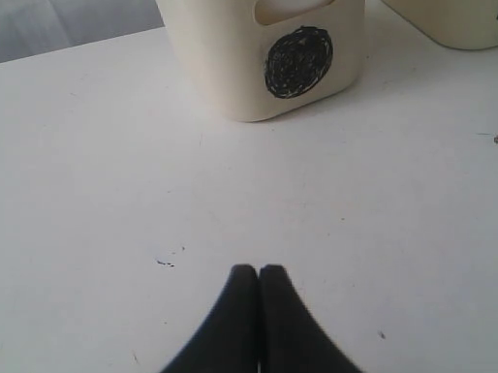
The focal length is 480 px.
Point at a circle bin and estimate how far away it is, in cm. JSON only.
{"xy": [260, 60], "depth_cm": 41.5}
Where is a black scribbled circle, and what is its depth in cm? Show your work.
Pixel: (298, 60)
Opposite edges: (266, 79), (331, 44)
Apparent span = √((331 − 266)² + (79 − 44)²) = 74 px
True span ≈ 6.9 cm
Depth = focal length × true span ÷ apparent span = 480 × 6.9 ÷ 74 = 44.8 cm
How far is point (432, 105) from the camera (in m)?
0.44
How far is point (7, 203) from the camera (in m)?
0.43
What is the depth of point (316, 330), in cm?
8.7
